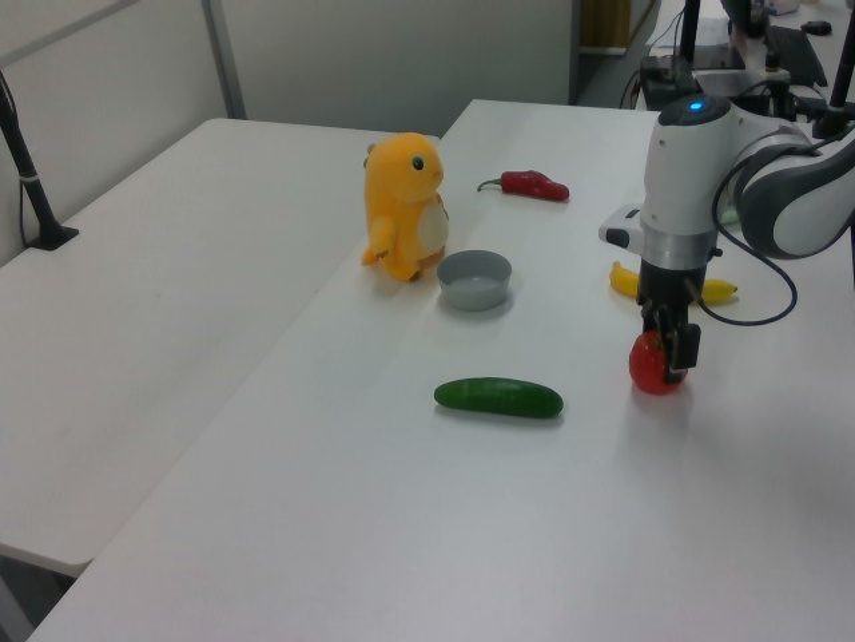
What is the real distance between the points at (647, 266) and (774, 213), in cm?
18.9
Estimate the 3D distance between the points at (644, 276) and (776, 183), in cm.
21.2
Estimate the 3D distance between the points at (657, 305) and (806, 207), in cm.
26.3
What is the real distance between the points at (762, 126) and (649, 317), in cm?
30.6
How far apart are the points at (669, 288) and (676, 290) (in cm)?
0.8
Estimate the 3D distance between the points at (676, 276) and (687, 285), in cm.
2.1
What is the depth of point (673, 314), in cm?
96.7
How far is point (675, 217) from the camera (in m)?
0.884
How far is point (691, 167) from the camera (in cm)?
84.1
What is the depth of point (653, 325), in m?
1.083
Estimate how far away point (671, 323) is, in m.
0.973
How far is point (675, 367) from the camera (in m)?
0.974
